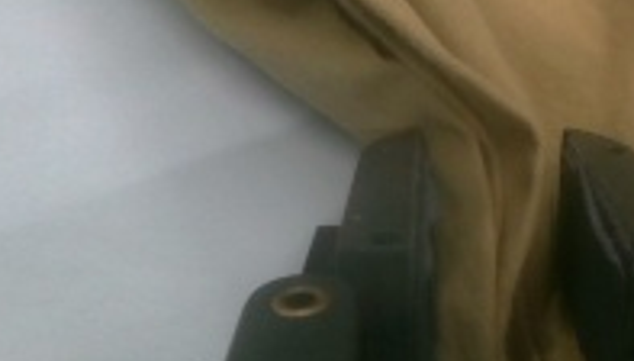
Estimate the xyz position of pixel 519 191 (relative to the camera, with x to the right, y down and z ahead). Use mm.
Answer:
(26, 1, 87)

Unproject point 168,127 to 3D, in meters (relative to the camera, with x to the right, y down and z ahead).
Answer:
(-0.022, -0.008, 0.111)

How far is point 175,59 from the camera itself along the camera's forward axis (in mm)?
115

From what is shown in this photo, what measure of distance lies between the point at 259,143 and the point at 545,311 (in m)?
0.05

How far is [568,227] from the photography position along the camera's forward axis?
0.08 metres

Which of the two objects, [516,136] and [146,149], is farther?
[146,149]

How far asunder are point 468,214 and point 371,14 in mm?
29

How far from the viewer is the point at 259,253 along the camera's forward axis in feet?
0.35

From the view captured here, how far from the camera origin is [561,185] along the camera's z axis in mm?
87

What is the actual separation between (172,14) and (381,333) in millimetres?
67

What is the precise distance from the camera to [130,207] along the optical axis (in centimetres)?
10.6

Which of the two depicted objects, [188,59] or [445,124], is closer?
[445,124]

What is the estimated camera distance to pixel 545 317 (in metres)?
0.08

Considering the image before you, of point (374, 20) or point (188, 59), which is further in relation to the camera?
point (188, 59)

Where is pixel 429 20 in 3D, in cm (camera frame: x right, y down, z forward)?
(1.6, -2.2, 9.5)

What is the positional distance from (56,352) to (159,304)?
1.4 centimetres

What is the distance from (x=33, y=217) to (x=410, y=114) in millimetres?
54

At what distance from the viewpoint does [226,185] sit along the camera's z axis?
11.0cm

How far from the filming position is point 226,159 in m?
0.11

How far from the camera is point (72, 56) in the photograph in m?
0.11
